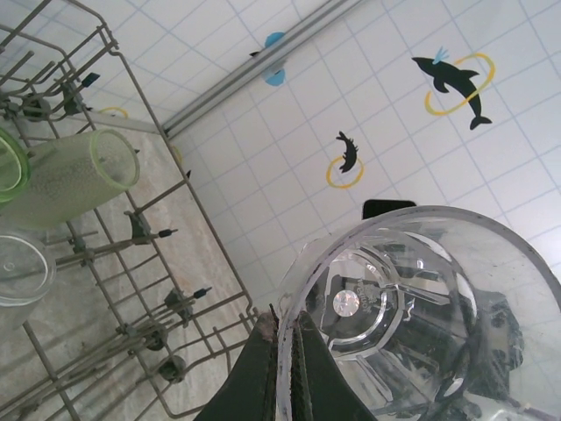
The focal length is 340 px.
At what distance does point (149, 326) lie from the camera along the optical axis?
428mm

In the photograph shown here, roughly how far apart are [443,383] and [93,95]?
2.079 feet

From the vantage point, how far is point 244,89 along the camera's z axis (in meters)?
0.76

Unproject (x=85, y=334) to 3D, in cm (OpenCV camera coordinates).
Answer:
(-21.2, 13.4, 37.2)

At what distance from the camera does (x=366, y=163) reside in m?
0.71

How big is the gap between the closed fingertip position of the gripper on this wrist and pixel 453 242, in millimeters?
67

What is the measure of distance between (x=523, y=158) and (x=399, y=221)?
0.68m

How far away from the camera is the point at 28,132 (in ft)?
1.41

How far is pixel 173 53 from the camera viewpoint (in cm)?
57.7

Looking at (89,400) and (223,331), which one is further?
(223,331)

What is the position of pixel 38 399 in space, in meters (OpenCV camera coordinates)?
(-0.213, 0.165, 0.301)

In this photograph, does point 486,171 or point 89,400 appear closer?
point 89,400

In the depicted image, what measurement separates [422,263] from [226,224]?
2.269 ft

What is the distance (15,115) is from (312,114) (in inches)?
20.15

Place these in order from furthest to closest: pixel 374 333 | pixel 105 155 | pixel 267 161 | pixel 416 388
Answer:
pixel 267 161, pixel 105 155, pixel 374 333, pixel 416 388

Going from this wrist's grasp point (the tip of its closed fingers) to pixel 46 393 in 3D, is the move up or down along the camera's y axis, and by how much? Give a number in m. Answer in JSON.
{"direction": "down", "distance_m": 0.132}

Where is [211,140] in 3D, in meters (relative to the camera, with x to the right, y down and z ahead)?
(-0.157, -0.165, 0.795)

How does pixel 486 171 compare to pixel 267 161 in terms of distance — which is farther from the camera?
pixel 267 161

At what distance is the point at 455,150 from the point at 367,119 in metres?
0.18

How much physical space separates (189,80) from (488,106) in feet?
1.88

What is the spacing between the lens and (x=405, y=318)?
0.15 meters

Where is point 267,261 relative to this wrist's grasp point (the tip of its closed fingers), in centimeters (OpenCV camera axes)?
(-2.8, 8.0, 69.1)

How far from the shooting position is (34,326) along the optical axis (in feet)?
1.09

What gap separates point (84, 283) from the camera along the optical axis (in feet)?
1.32

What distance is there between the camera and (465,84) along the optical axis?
25.29 inches

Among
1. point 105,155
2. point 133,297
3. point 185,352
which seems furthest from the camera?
point 185,352

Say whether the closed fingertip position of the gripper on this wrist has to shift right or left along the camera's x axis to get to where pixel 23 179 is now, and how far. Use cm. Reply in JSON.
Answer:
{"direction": "left", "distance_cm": 19.1}
